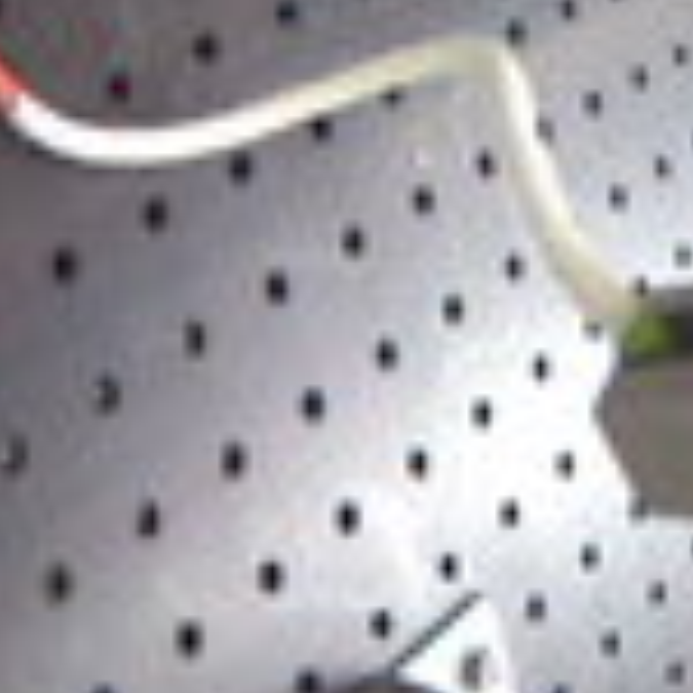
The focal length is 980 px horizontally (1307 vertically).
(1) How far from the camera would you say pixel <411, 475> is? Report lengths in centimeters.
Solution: 27.2 centimeters
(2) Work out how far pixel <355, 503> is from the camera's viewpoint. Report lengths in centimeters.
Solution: 26.0 centimeters
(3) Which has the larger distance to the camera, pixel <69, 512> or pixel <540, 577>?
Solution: pixel <540, 577>
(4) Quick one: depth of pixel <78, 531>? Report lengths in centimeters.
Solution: 22.2 centimeters
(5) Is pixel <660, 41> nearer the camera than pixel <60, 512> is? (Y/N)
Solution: N
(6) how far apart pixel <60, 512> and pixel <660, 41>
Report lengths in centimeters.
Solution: 23.4 centimeters
